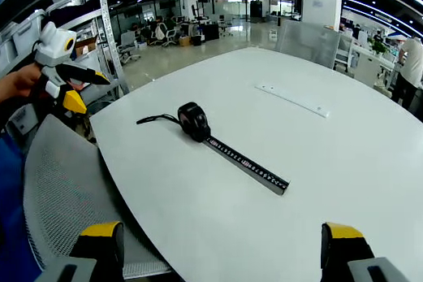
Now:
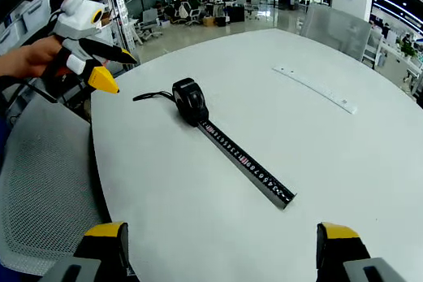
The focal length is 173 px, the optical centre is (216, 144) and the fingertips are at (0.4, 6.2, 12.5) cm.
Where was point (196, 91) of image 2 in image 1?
[201, 113]
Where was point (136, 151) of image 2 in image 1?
[152, 166]
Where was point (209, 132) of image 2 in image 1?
[214, 145]
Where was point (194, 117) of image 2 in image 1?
[199, 134]
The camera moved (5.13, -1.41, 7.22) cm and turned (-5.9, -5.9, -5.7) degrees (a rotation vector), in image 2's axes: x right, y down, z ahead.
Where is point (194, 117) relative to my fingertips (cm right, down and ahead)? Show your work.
Match in image 1: (199, 134)
Lens distortion: small
Without the rotation = (199, 134) rotated by (5.9, 5.9, 5.7) degrees = (219, 115)
Shift in x = 219 - 194 = 25 px
Pixels from centre = 219 - 216 = 3 px
Depth = (focal length * move right - pixels from centre * move ahead) / shift = (173 * 5.13 - 3 * 7.22) / 25 = (887.49 - 21.66) / 25 = 865.83 / 25 = 34.6 cm
Right of the camera ≈ -4.5 cm
Down from the camera ≈ -5.6 cm
Offset = (right, down, depth) - fingertips = (-4.5, -5.6, 34.6) - (0.4, 6.2, 12.5) = (-4.9, -11.8, 22.1) cm
Between the fingers? no
